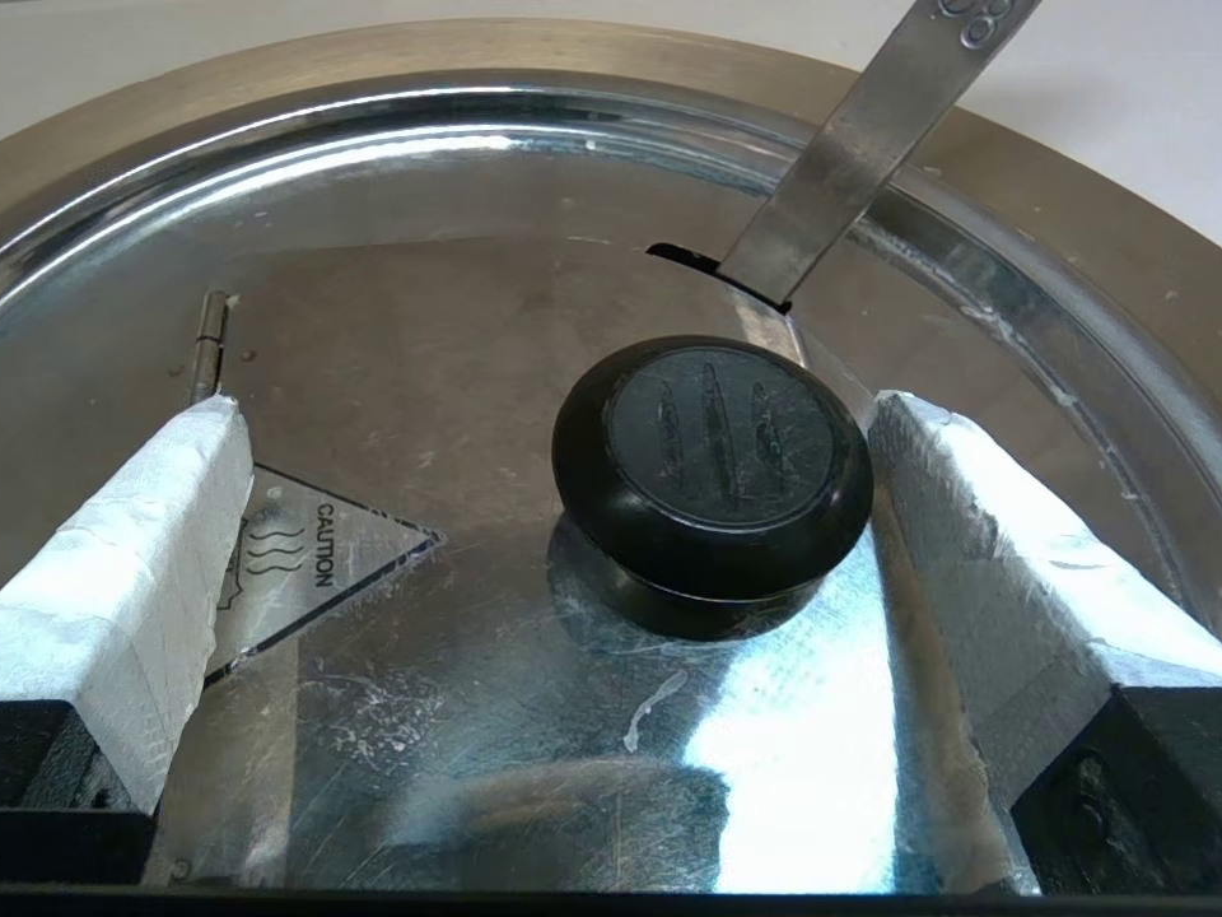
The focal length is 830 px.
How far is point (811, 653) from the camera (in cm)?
11.6
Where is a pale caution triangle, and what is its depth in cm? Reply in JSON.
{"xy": [323, 567], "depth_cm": 12.5}
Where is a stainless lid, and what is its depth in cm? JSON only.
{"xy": [463, 305], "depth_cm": 15.6}
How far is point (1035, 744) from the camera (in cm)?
8.4
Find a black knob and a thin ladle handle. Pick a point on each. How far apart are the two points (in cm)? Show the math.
Black knob: pixel (713, 476), depth ≈ 10.8 cm
Thin ladle handle: pixel (861, 140), depth ≈ 14.0 cm
Offset across the image ≈ 6.6 cm
Depth offset = 14.0 - 10.8 = 3.2 cm
Straight-line distance = sqrt(offset across the image^2 + depth offset^2) = sqrt(6.6^2 + 3.2^2) = 7.3 cm
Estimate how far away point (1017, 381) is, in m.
0.149
